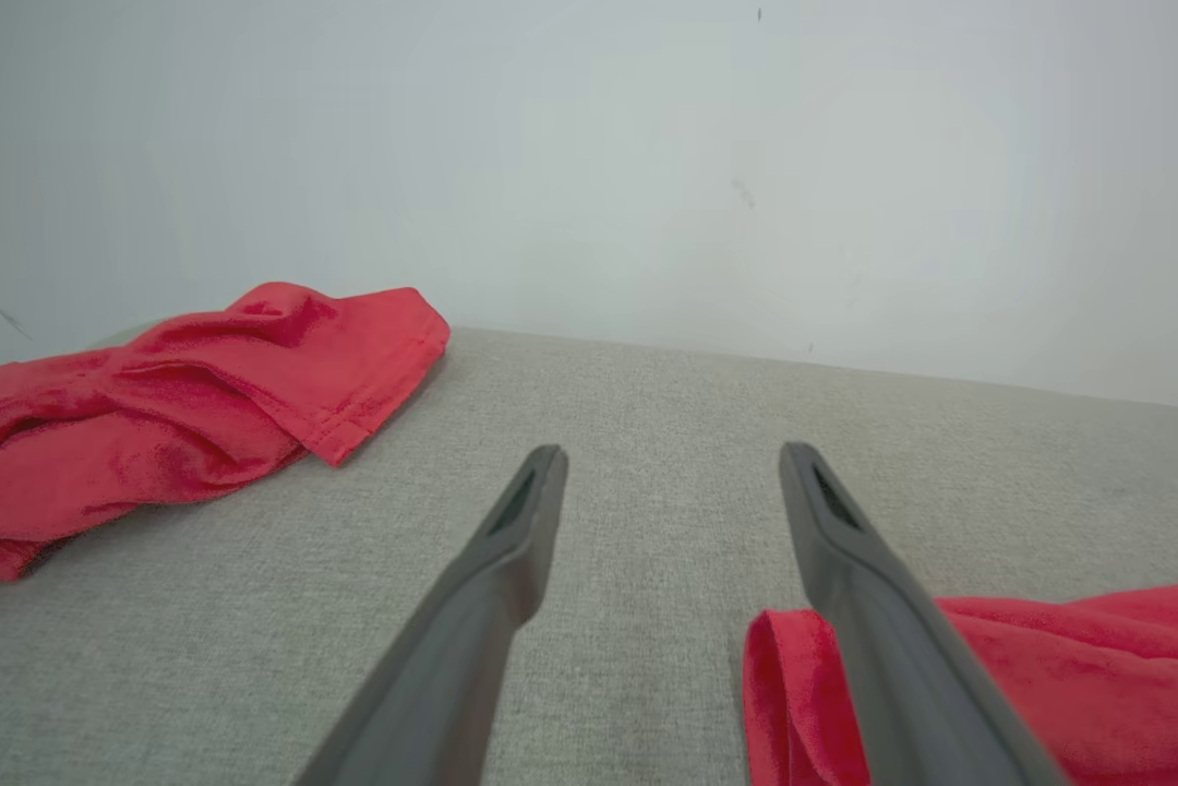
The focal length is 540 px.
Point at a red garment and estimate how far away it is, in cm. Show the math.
Position in the image: (164, 418)
Edge pixels: (160, 325), (220, 495)
Apparent size = sqrt((220 - 160)^2 + (495 - 325)^2) = 180 px
Actual size ≈ 7.2 cm
Depth = focal length * actual size / apparent size = 540 * 7.2 / 180 = 21.6 cm
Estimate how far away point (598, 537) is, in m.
0.224
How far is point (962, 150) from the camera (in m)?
0.584
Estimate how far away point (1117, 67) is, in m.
0.545
